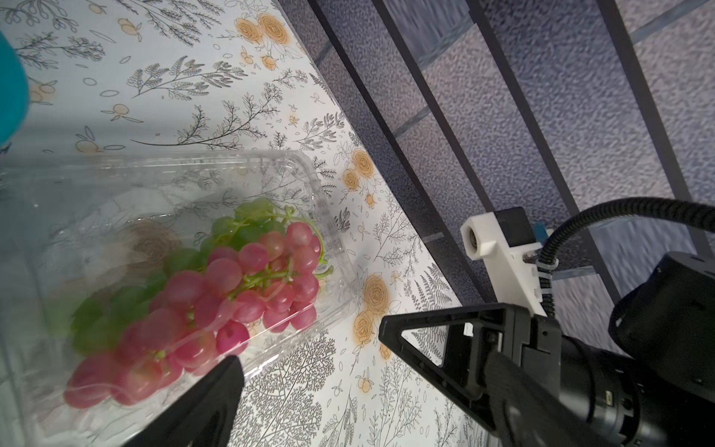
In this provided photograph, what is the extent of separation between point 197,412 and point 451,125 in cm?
38.8

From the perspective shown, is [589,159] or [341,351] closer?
[341,351]

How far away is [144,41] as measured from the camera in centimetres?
21.3

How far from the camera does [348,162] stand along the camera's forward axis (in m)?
0.341

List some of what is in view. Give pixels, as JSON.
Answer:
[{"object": "clear container", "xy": [309, 186]}]

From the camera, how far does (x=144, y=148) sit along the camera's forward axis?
7.46 inches

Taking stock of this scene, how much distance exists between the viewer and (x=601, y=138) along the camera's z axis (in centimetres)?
28.8

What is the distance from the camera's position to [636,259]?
328mm

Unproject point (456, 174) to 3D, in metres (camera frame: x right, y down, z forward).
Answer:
(0.149, -0.070, 0.393)

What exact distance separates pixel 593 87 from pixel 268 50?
37.1 cm

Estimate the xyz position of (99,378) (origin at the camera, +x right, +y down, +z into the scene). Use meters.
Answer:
(-0.121, 0.068, 0.116)

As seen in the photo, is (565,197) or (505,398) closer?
(505,398)

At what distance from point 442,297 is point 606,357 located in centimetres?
24.3

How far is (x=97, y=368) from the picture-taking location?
11.7cm

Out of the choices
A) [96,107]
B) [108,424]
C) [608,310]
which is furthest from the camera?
[608,310]

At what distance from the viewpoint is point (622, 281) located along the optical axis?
1.142 ft

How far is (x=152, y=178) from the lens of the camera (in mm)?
188

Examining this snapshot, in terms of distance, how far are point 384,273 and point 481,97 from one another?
0.817ft
